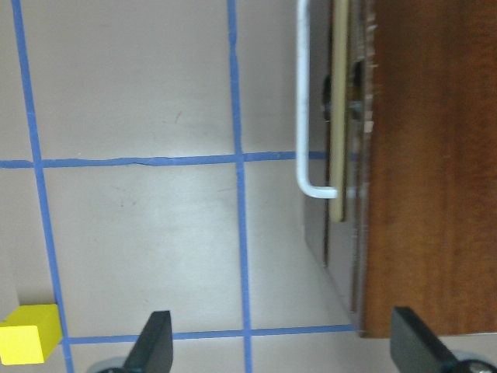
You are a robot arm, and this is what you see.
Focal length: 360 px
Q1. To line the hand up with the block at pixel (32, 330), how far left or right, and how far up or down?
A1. 0.271 m to the left, 0.139 m down

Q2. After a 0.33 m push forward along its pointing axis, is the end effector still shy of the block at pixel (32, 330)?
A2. no

